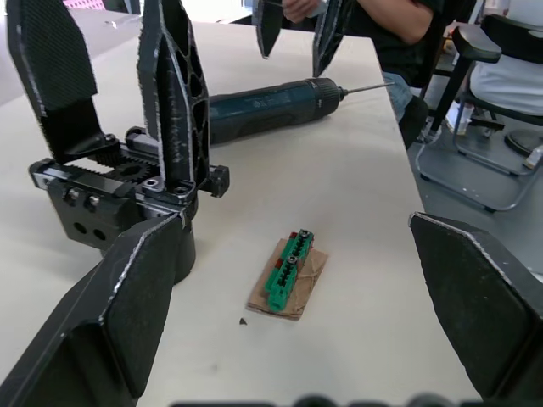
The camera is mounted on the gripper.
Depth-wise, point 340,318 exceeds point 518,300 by 10.5 cm.
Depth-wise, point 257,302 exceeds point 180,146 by 4.2 cm.
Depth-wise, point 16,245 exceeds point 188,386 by 5.2 cm.
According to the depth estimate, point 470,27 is 91.1 cm from the camera.
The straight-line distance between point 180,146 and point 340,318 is 11.0 cm.
